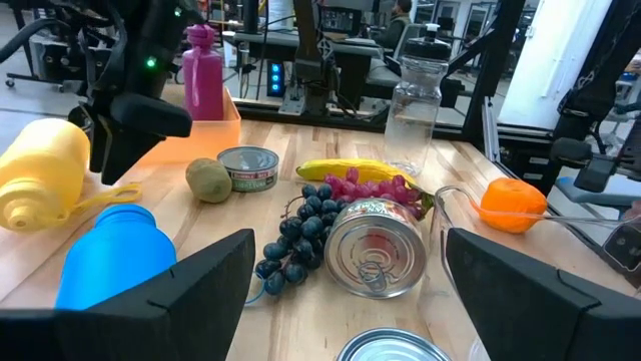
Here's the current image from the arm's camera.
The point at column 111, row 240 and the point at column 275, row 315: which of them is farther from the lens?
point at column 275, row 315

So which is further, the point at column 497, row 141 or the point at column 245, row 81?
point at column 245, row 81

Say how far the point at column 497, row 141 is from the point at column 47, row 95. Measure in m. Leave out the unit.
4.41

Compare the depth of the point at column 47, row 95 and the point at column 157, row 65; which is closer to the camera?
point at column 157, row 65

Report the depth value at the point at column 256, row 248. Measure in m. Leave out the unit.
0.34

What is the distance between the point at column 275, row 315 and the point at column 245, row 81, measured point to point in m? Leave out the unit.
0.95

